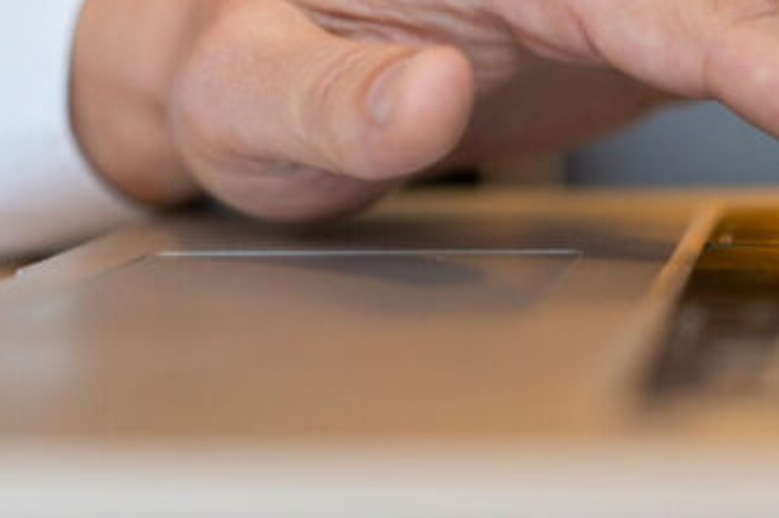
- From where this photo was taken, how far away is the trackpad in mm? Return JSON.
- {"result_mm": 426}
